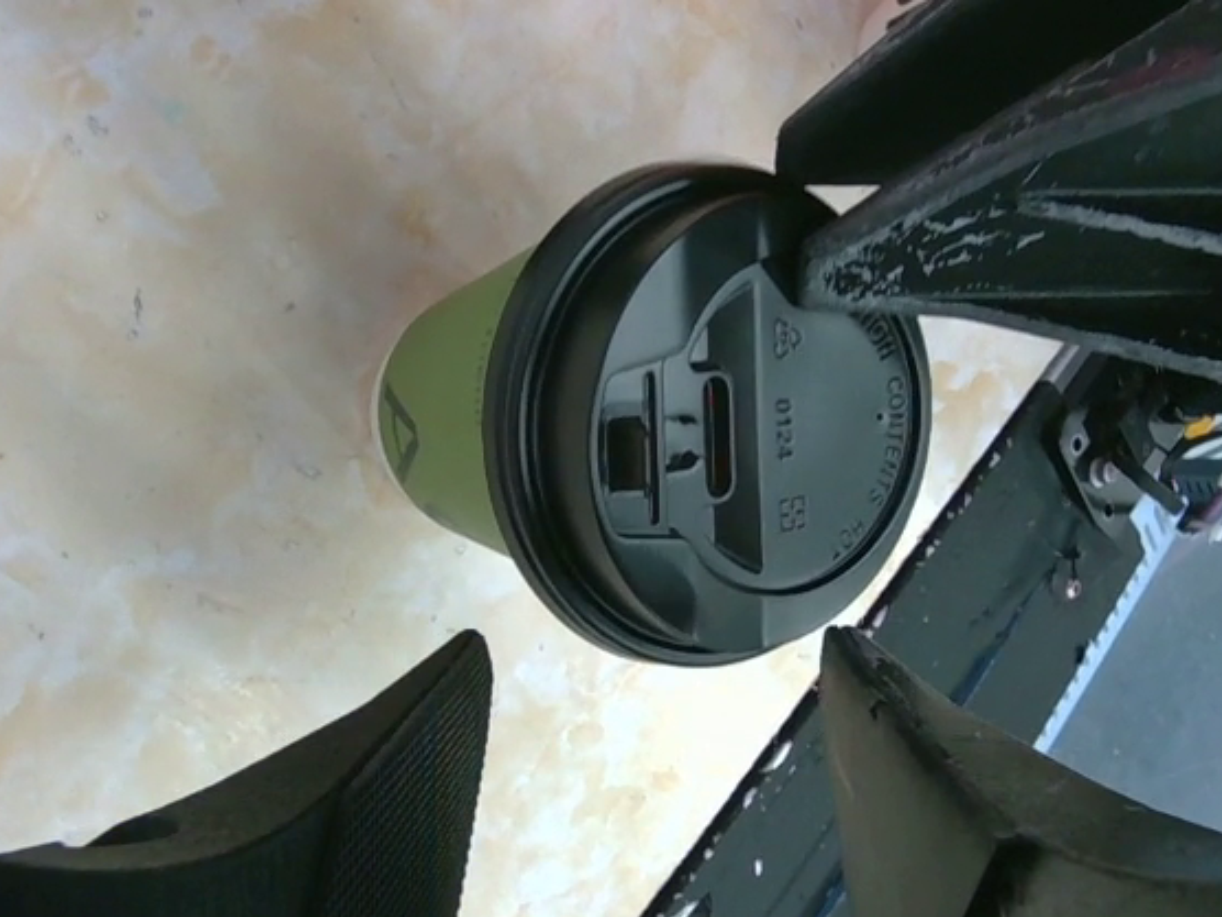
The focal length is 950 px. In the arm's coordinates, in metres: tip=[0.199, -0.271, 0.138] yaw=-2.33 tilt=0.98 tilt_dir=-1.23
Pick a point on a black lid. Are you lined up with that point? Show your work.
Black lid: at (706, 416)
Where the gripper would land if lowered straight down: (623, 643)
Gap right in the image ~ 0.014 m
Gap up in the image ~ 0.038 m
Image right, in the arm's axes = (cos(yaw), sin(yaw)) = (cos(-2.33), sin(-2.33)) = (-0.688, -0.725)
Image up, in the arm's axes = (-sin(yaw), cos(yaw)) = (0.725, -0.688)
Move = gap right * image right + gap up * image up = 0.014 * (-0.688, -0.725) + 0.038 * (0.725, -0.688) = (0.018, -0.036) m
Target = tip + move = (0.199, -0.271) + (0.018, -0.036) = (0.217, -0.307) m
Length of the move = sqrt(0.018**2 + (-0.036)**2) = 0.040 m
Lined up (within 0.02 m)? 0.040 >= 0.02, so no
